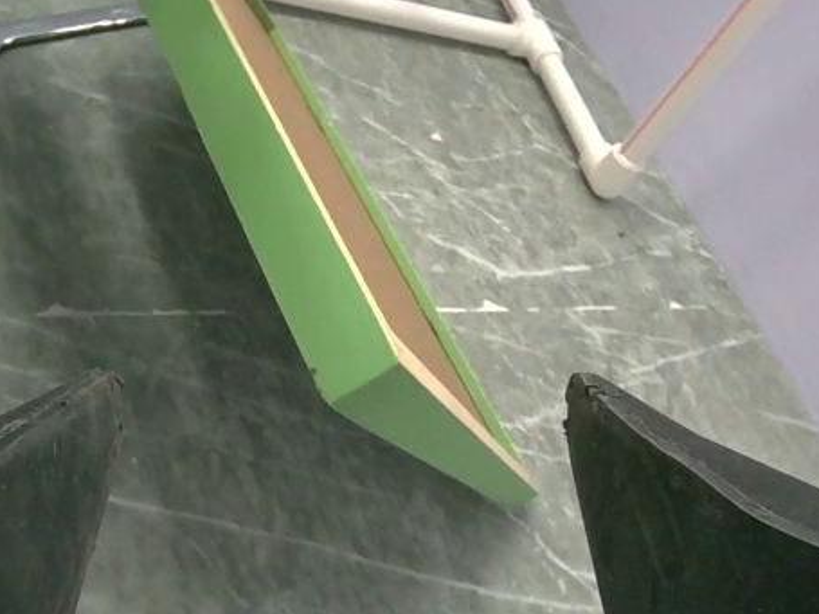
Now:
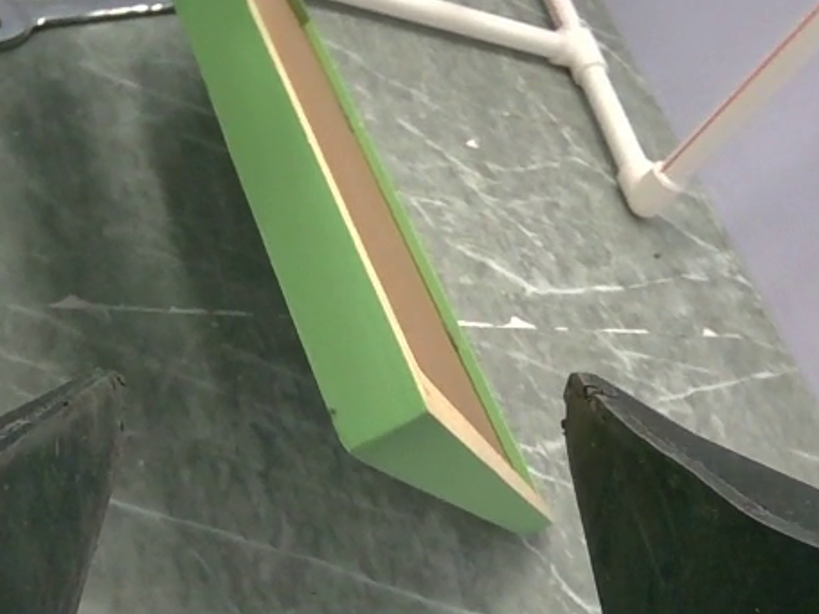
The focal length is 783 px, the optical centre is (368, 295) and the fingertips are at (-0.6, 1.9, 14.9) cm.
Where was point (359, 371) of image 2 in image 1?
[339, 336]
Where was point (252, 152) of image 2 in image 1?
[227, 148]
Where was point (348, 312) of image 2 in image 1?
[324, 286]
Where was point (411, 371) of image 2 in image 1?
[390, 343]
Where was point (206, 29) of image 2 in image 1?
[176, 37]
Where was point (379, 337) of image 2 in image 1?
[359, 316]
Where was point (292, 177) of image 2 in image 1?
[267, 172]
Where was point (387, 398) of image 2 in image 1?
[365, 361]
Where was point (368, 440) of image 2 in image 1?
[349, 400]
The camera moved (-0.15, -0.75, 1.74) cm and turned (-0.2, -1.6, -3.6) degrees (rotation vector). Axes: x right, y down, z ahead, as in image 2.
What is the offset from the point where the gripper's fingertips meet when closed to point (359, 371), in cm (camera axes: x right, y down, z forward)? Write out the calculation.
Same point in image 1: (339, 336)
Lens distortion: small
With the camera's turn undone = (339, 336) rotated by (0.2, 1.6, 3.6) degrees = (358, 332)
Shift in y = 332 - 371 = -39 px
Pixels from centre = 332 - 295 = 37 px
Depth = (focal length · move down - pixels from centre · move ahead) / shift = (783 · (-0.75) - 37 · 1.74) / (-39) = (-587.25 - 64.38) / (-39) = -651.63 / (-39) = 16.7 cm
Right of the camera = (x - centre x) · depth / focal length = (359 - 368) · 16.7 / 783 = -0.2 cm
Down from the camera = (y - centre y) · depth / focal length = (371 - 295) · 16.7 / 783 = 1.6 cm
From the fingertips = (right, down, depth) - fingertips = (-0.2, 1.6, 16.7) - (-0.6, 1.9, 14.9) = (0.4, -0.3, 1.8) cm
Between the fingers? maybe
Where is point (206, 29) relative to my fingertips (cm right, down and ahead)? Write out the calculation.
Same point in image 1: (176, 37)
Lens distortion: small
With the camera's turn undone = (176, 37) rotated by (0.2, 1.6, 3.6) degrees = (215, 25)
Shift in x = 215 - 206 = 9 px, too small to triangulate
Depth by eye ≈ 21.4 cm
Right of the camera = (x - centre x) · depth / focal length = (206 - 368) · 21.4 / 783 = -4.4 cm
Down from the camera = (y - centre y) · depth / focal length = (29 - 295) · 21.4 / 783 = -7.3 cm
From the fingertips = (right, down, depth) - fingertips = (-4.4, -7.3, 21.4) - (-0.6, 1.9, 14.9) = (-3.8, -9.2, 6.5) cm
Between the fingers? no
